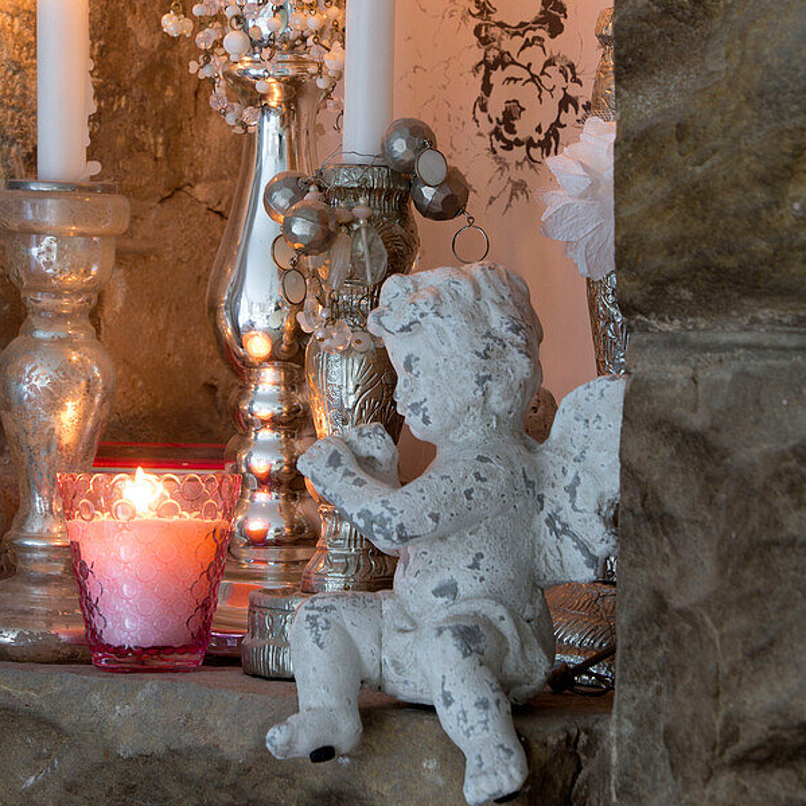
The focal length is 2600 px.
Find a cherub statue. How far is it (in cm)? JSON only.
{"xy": [458, 526], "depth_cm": 104.5}
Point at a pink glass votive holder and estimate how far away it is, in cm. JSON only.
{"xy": [148, 563], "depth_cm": 113.1}
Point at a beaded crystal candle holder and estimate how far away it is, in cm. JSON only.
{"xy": [275, 104], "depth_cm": 126.2}
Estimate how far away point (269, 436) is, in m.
1.226
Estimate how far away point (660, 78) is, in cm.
97.9
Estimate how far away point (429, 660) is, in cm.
101.5
